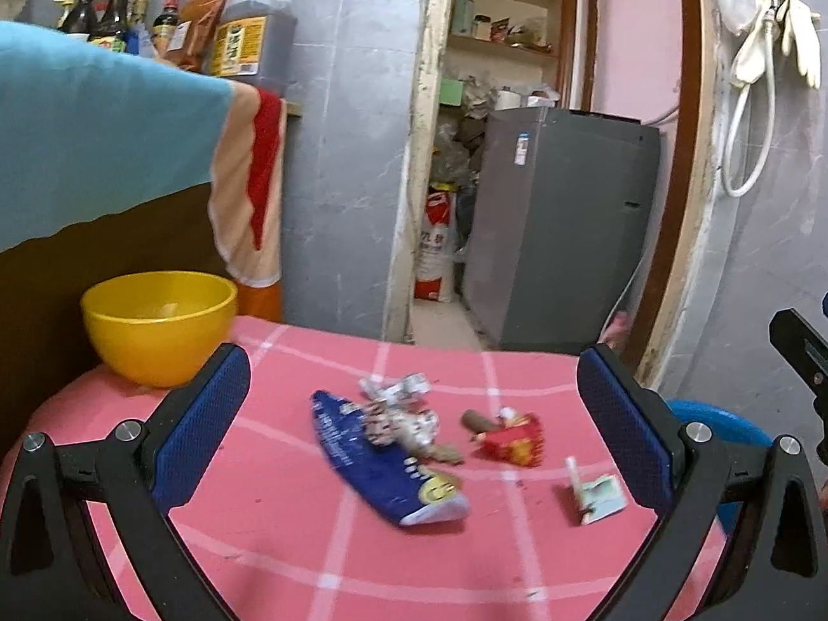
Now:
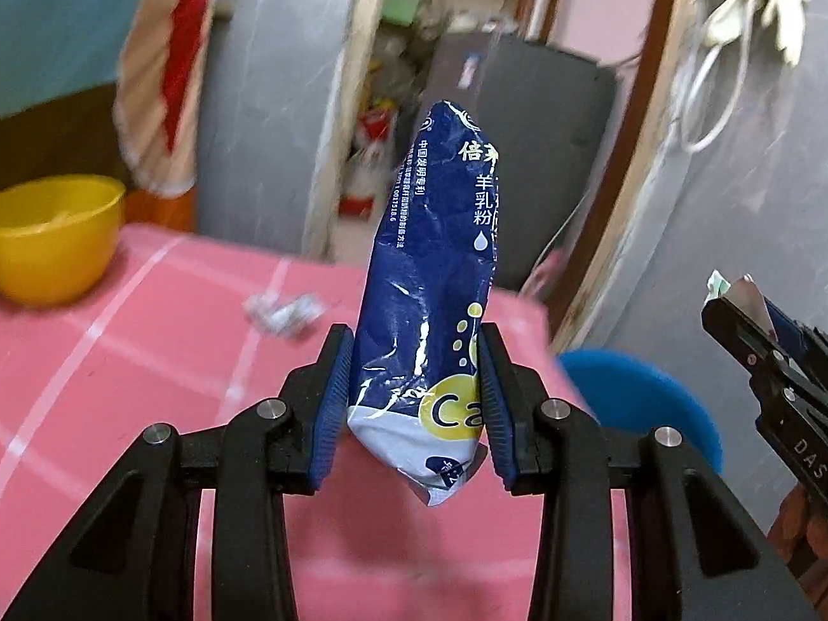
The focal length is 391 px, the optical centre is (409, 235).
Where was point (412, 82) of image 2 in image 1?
[468, 164]
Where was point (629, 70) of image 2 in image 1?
[670, 126]
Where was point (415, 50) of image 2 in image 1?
[467, 131]
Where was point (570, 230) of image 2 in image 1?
[633, 292]
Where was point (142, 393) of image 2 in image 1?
[273, 464]
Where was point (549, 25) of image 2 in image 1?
[589, 91]
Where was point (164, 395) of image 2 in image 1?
[294, 465]
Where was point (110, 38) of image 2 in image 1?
[205, 144]
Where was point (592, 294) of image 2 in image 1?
[660, 351]
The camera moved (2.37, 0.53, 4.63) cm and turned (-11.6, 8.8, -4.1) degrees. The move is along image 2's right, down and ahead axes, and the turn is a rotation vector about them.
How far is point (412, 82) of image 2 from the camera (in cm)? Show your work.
Same point in image 1: (468, 164)
Lens distortion: small
With the camera's turn undone = (468, 164) rotated by (11.6, -8.8, 4.1) degrees = (417, 82)
Parallax in x = 417 - 412 = 5 px, too small to triangulate
Depth by eye ~ 152.2 cm
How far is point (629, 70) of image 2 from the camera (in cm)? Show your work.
Same point in image 1: (670, 126)
Lens distortion: too large to triangulate
Depth by eye ~ 105.7 cm
